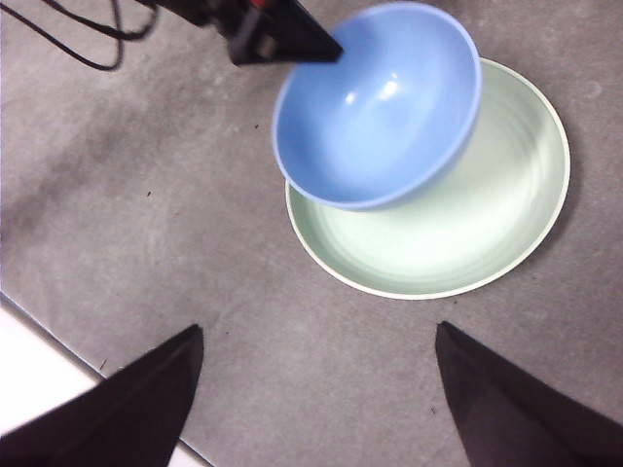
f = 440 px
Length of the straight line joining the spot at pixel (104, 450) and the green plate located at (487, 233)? approx 27.8 centimetres
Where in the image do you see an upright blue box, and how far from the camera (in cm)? I don't see an upright blue box.
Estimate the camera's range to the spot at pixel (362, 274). Roughly 31.5 centimetres.
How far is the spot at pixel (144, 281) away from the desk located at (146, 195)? I get 8.7 centimetres.
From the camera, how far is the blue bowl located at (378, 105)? That's 32.8 centimetres.
